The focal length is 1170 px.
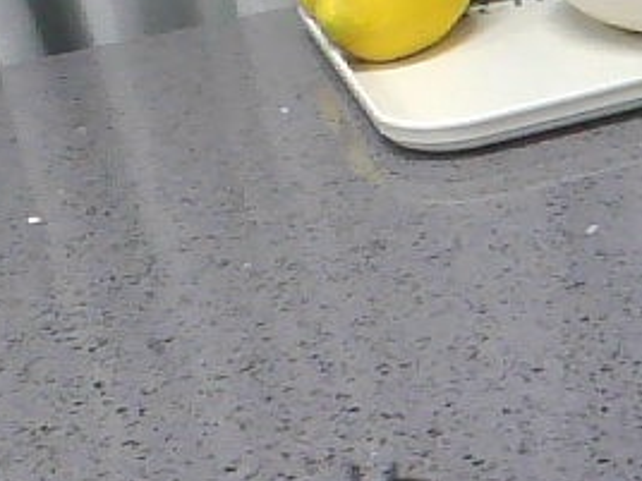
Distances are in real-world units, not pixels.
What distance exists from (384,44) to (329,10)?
0.029 meters

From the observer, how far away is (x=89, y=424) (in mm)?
297

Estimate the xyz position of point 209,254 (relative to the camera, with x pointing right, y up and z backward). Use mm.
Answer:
(-36, -5, -380)

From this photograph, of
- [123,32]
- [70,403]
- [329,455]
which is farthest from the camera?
[123,32]

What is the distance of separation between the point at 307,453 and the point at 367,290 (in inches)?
3.03

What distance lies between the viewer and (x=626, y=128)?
1.356 ft

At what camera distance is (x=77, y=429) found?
0.296m

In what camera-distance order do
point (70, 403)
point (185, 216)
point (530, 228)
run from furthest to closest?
point (185, 216), point (530, 228), point (70, 403)

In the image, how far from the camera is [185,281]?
36.5 centimetres

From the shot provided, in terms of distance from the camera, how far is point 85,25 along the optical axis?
2.385 ft

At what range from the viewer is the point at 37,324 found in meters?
0.359

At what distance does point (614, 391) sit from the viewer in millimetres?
259

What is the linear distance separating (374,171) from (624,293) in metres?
0.141

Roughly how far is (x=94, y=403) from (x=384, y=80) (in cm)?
25.3

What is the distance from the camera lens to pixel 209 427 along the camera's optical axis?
0.284 m

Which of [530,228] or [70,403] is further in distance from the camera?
[530,228]

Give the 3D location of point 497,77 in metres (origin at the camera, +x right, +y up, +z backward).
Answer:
(0.074, 0.068, -0.494)

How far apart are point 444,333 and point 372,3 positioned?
24.8 centimetres

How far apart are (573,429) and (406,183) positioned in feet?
0.549

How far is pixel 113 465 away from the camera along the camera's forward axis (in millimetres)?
277

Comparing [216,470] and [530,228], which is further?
[530,228]

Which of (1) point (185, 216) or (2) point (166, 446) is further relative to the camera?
(1) point (185, 216)

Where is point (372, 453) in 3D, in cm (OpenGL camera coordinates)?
(1.1, -4.7, -25.8)
